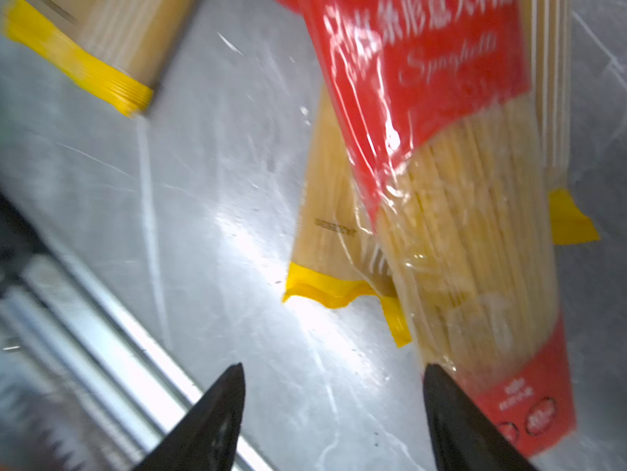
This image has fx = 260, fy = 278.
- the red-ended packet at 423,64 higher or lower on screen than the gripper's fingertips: higher
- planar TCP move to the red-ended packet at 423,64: right: 1 inch, up: 4 inches
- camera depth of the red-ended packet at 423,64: 4 inches
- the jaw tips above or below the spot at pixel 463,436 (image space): above
